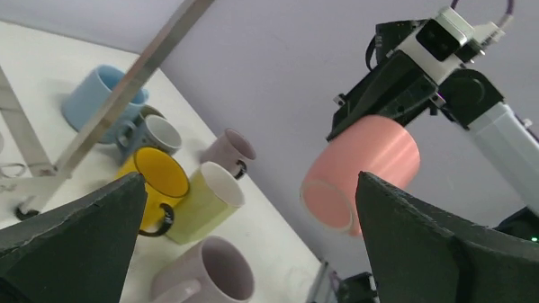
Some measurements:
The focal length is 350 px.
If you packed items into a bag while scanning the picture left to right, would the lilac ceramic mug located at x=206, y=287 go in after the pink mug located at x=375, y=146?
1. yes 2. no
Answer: 2.
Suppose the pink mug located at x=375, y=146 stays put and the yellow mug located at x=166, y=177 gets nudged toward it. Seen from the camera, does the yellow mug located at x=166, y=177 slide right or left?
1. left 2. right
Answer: 2.
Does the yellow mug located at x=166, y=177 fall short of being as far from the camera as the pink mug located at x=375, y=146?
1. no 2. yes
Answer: 1.
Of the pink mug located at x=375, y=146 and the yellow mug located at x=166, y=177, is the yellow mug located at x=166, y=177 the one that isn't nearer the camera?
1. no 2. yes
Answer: 2.
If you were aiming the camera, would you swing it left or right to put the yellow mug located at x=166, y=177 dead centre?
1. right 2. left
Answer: 2.
